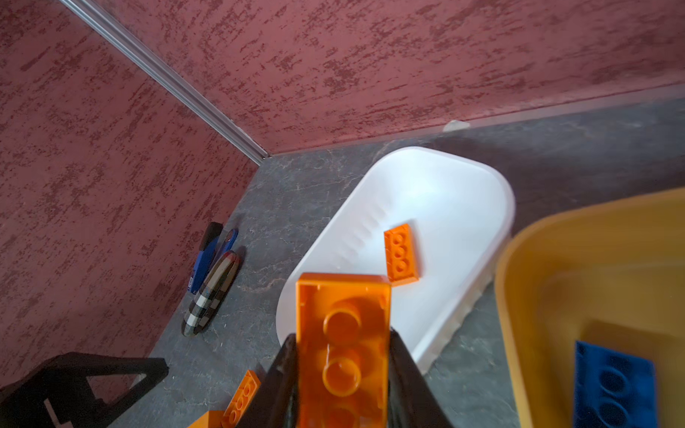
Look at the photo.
[request] How much farther off is the surface at (614, 163) than the flat orange brick at (344, 310)?
[reply] 13.9 centimetres
[request] Depth-wise, the surface at (67, 258) or the surface at (387, 346): which comes first?
[reply] the surface at (387, 346)
[request] Estimate how far from the lens the surface at (627, 263) is.
[reply] 18.0 centimetres
[request] Can you tell how far the surface at (603, 329) is from the camera?
[reply] 17.5 centimetres
[request] Would you say the surface at (199, 337) sits under 100 centimetres away from the camera?
[reply] yes
